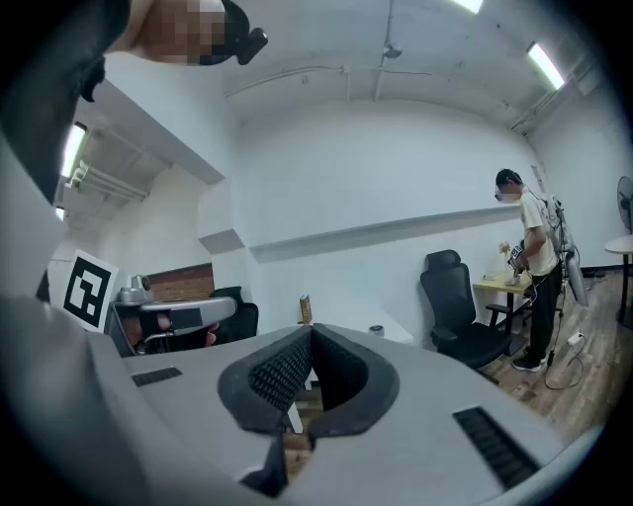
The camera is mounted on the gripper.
Work out how far the point at (291, 302) is from the camera's viewpoint. [centimetres]
133 cm.
Work out how far the point at (335, 210) is from the camera's viewpoint. [centimetres]
119 cm.
Work out how far the point at (216, 170) is from the camera's viewpoint. [centimetres]
103 cm.
Work out how far the point at (418, 263) is from the camera's viewpoint. [centimetres]
124 cm.
